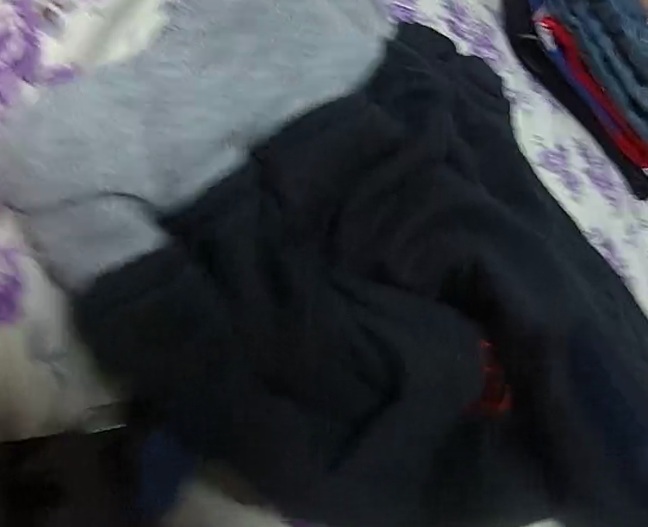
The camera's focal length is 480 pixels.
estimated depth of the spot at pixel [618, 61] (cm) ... 32.8
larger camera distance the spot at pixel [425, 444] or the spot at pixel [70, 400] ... spot at pixel [425, 444]
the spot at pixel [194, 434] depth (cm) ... 8.7
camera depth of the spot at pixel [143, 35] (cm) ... 11.5
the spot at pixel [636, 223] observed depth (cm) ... 36.6
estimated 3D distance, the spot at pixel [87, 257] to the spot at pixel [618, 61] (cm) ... 42.4
